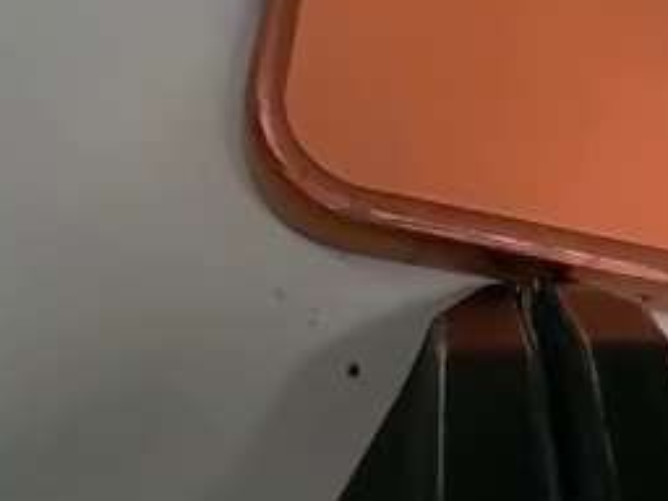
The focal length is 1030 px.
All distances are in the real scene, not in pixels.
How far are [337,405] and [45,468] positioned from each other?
27 mm

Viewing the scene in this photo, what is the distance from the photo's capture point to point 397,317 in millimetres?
99

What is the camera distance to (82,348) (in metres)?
0.099

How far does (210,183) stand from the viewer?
10.4 cm

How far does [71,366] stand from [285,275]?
0.021 meters

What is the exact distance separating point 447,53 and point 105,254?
0.038m

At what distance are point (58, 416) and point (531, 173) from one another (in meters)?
0.049

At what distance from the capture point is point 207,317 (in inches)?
3.95

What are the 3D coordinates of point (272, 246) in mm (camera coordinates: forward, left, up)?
(101, 6, 0)

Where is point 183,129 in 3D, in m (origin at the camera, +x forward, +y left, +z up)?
(0.107, 0.015, 0.012)

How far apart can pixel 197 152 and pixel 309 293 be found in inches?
0.74

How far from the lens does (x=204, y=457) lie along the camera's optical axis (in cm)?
9.6

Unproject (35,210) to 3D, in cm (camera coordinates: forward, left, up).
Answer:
(10.4, 2.9, 0.4)

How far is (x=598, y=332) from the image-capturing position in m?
0.074

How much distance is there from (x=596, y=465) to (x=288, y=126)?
4.5 centimetres

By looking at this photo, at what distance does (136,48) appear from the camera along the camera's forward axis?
0.110m

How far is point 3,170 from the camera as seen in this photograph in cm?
10.5

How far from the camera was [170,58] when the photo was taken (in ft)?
0.361
